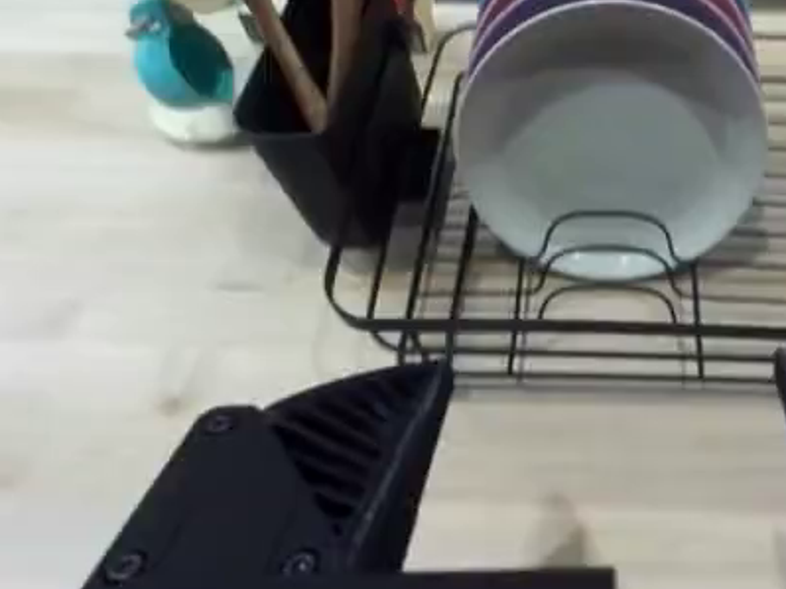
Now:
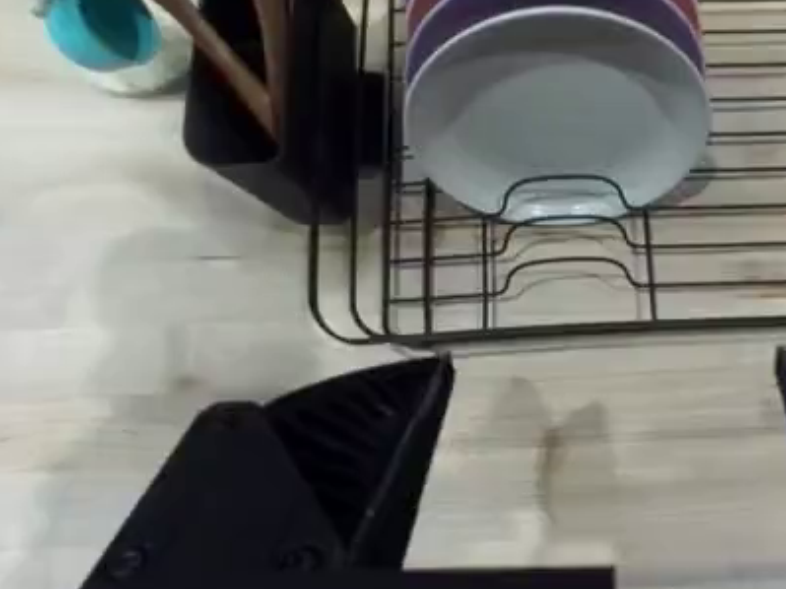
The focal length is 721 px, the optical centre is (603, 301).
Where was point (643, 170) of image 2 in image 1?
[691, 218]
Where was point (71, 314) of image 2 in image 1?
[75, 330]
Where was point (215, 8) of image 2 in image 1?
[293, 25]
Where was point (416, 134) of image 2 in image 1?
[464, 156]
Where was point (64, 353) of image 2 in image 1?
[53, 367]
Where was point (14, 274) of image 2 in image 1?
[31, 289]
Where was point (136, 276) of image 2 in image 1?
[153, 299]
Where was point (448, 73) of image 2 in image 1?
[505, 82]
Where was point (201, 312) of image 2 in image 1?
[210, 337]
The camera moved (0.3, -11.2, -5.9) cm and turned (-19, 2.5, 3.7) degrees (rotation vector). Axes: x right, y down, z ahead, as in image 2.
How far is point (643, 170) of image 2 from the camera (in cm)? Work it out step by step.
Match in image 1: (691, 218)
Lens distortion: small
Corrected for the turn = (691, 218) rotated by (19, -2.5, -3.7) degrees = (652, -48)
Parallax in y = -48 - 170 = -218 px
Pixels from centre = -48 - 301 = -349 px
Depth = (focal length * move down - pixels from centre * move ahead) / parallax = (721 * (-11.2) - (-349) * (-5.9)) / (-218) = (-8075.2 - 2059.1) / (-218) = -10134.3 / (-218) = 46.5 cm
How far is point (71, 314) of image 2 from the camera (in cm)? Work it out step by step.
Match in image 1: (75, 330)
Lens distortion: small
Corrected for the turn = (75, 330) rotated by (19, -2.5, -3.7) degrees = (0, 120)
Parallax in y = 120 - 314 = -194 px
Pixels from centre = 120 - 301 = -181 px
Depth = (focal length * move down - pixels from centre * move ahead) / parallax = (721 * (-11.2) - (-181) * (-5.9)) / (-194) = (-8075.2 - 1067.9) / (-194) = -9143.1 / (-194) = 47.1 cm
